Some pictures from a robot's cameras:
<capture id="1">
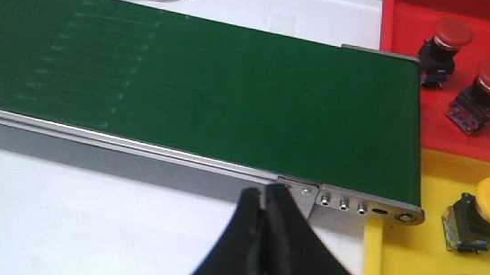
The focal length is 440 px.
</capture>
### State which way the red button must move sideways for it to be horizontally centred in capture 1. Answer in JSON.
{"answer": "left"}

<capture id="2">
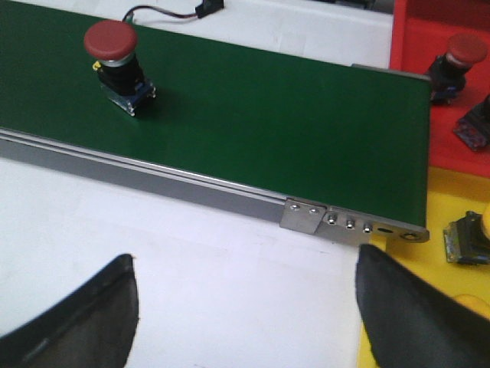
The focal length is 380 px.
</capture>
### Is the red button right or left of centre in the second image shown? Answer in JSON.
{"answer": "left"}

